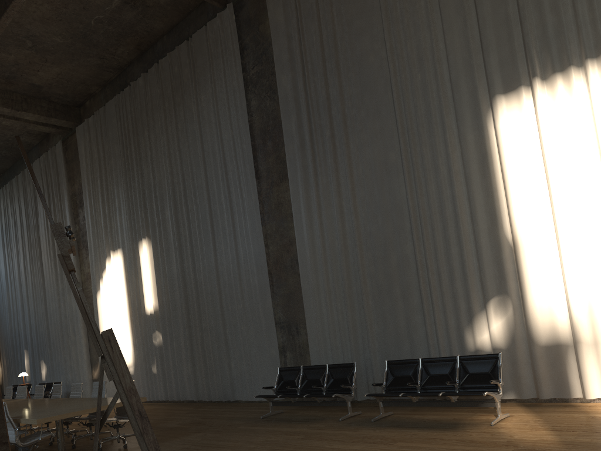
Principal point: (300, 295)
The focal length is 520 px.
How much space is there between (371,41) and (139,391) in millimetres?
10591

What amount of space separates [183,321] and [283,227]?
393 cm

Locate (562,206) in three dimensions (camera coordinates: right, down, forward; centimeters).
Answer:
(352, -119, 694)

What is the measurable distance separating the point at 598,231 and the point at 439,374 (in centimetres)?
279

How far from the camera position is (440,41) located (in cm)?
805

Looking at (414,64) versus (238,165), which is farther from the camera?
(238,165)

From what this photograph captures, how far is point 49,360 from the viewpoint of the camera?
18.3 meters

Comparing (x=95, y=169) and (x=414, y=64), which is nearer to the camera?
(x=414, y=64)

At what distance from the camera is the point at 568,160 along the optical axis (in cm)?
685

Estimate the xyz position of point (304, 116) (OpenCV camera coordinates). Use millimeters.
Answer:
(73, -3431, 9907)

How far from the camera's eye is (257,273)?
10.9 meters

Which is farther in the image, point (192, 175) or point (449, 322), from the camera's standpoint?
point (192, 175)

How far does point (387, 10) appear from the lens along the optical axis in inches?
339

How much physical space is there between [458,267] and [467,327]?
0.93m

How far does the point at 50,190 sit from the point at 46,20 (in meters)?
6.84

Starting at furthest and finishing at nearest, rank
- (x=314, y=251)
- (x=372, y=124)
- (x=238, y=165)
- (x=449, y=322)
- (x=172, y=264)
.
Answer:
(x=172, y=264) > (x=238, y=165) > (x=314, y=251) > (x=372, y=124) > (x=449, y=322)

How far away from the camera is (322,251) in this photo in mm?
9660

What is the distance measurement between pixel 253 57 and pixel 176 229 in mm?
4374

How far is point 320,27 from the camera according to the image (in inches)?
378

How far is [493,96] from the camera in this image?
24.4ft

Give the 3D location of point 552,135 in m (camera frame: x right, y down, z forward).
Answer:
(3.42, -2.16, 7.01)

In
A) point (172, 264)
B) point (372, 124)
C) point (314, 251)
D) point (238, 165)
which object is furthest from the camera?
point (172, 264)

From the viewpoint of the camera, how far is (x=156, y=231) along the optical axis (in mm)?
13509
